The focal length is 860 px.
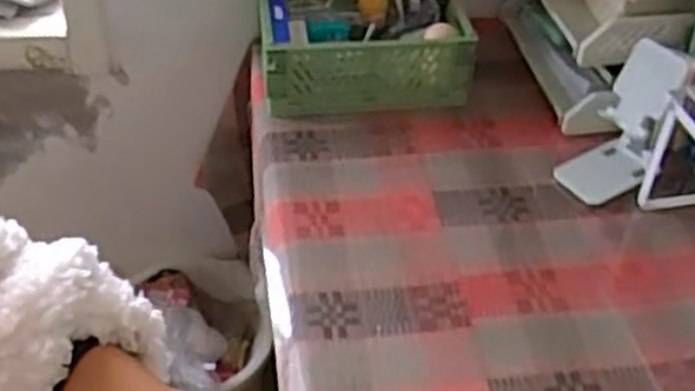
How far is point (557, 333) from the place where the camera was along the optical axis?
827 mm

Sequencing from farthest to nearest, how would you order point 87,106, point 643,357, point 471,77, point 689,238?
point 87,106 > point 471,77 > point 689,238 > point 643,357

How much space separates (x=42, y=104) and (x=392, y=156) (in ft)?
1.758

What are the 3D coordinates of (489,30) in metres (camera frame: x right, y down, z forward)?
(0.190, -0.223, 1.152)

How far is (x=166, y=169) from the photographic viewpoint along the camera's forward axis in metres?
1.289

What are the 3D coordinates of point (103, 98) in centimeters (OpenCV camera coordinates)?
(-34.7, -13.8, 120.3)

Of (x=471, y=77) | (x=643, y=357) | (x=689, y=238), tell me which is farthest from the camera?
(x=471, y=77)

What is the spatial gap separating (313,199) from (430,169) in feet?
0.469

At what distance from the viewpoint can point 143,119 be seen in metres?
1.229

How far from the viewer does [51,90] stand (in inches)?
46.78

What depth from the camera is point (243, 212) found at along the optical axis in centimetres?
132.5

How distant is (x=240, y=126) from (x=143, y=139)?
0.145 metres

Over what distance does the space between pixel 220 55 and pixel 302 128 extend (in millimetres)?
210

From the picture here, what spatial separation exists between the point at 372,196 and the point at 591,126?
28.0 centimetres

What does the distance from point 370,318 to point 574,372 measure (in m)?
0.191

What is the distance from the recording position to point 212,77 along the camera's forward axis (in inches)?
46.61

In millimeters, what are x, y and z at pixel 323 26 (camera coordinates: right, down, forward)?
(-31, -214, 1076)

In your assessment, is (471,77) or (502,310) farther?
(471,77)

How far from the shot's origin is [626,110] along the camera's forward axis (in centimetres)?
93.4

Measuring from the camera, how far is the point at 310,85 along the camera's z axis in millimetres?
1024

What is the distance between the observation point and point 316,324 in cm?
82.7

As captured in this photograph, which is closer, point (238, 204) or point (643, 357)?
point (643, 357)

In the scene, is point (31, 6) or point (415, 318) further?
point (31, 6)
